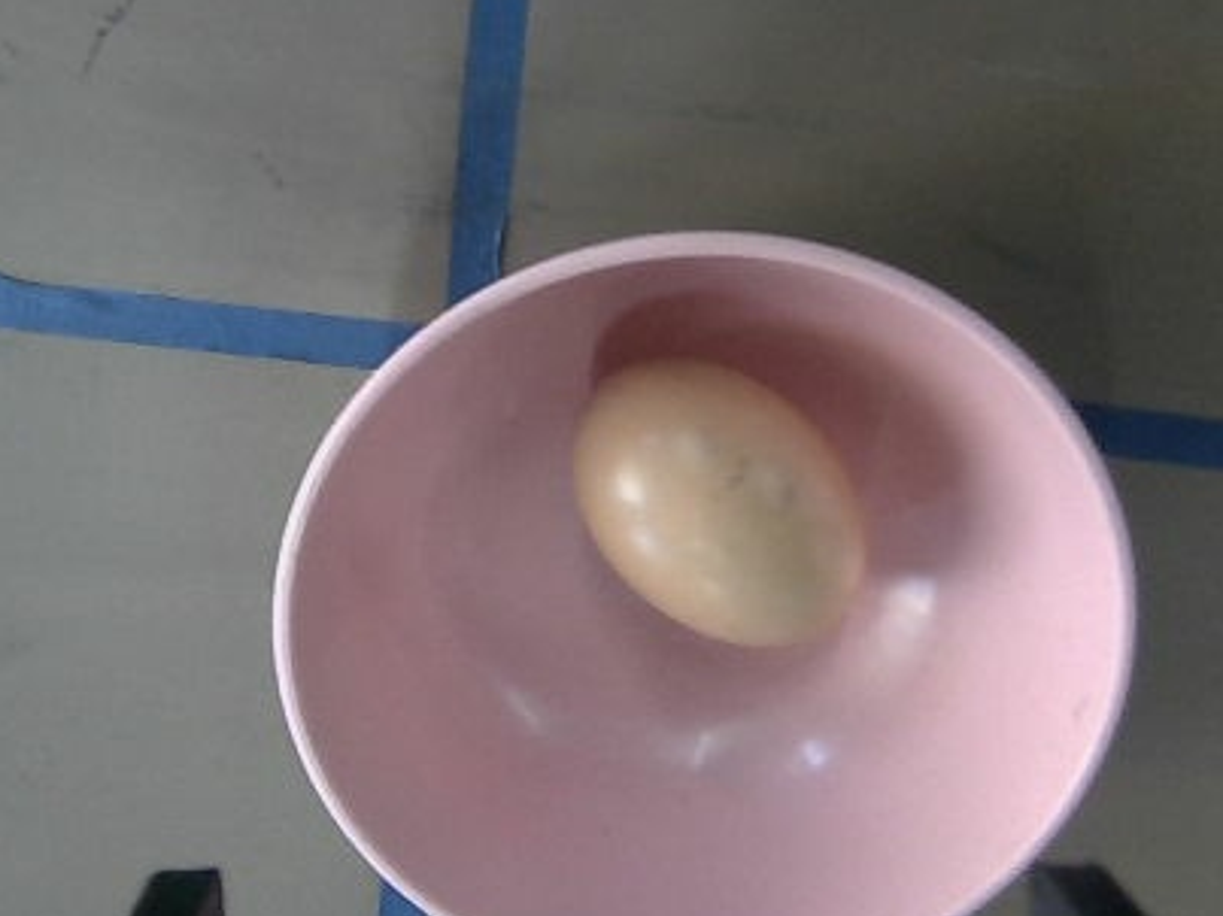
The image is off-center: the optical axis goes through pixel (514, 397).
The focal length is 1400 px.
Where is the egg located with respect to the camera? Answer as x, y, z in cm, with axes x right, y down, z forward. (3.5, 1.7, 23.9)
